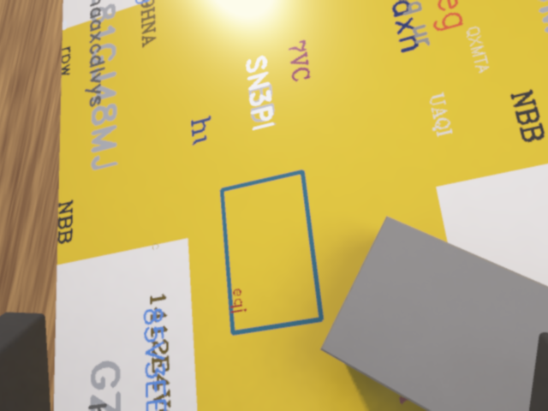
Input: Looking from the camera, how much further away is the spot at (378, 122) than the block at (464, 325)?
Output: around 6.0 cm
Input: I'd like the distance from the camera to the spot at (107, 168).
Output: around 27.8 cm
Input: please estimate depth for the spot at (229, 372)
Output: around 22.8 cm
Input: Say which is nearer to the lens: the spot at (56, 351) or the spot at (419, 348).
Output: the spot at (419, 348)
